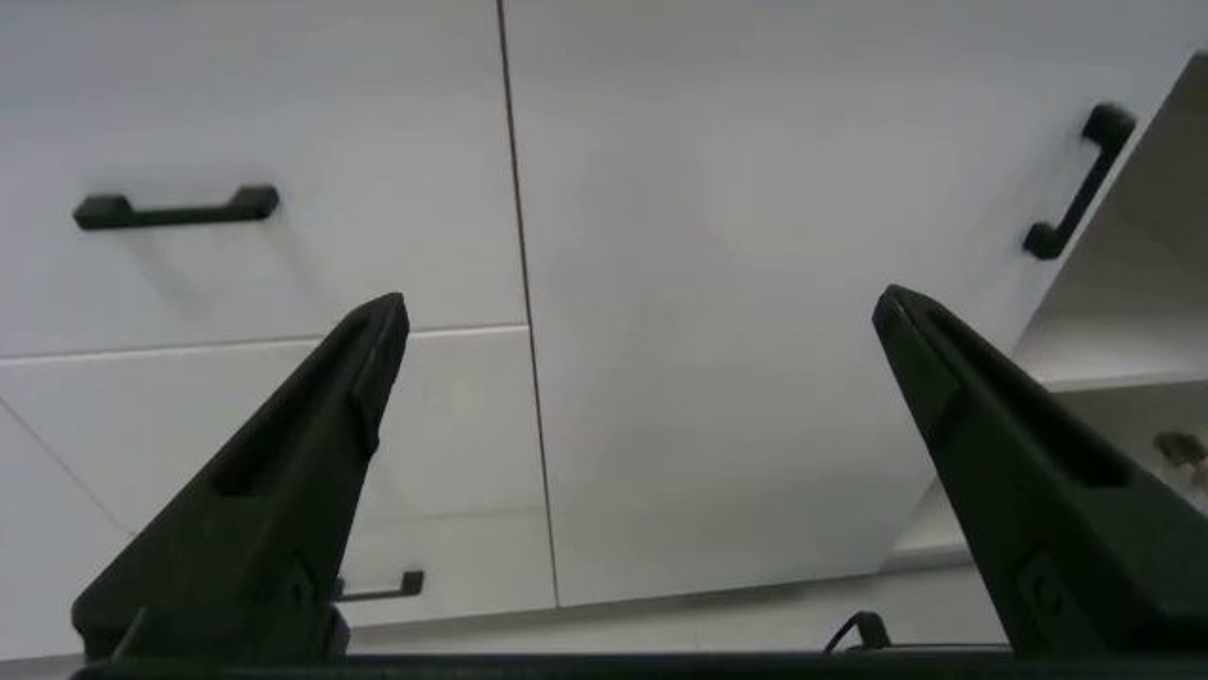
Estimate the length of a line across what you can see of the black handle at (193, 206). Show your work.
True span ≈ 10.5 cm
Endpoints: (74, 214), (277, 201)
Apparent span = sqrt((277 - 74)^2 + (214 - 201)^2) = 203 px
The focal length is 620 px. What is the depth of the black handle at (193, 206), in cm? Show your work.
Distance from the camera = focal length * true span / apparent span = 620 * 10.5 / 203 = 32.1 cm
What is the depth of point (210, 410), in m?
0.455
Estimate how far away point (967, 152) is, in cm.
38.2
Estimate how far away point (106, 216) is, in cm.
33.5
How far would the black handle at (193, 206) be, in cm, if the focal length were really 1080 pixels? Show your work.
Distance from the camera = focal length * true span / apparent span = 1080 * 10.5 / 203 = 55.9 cm
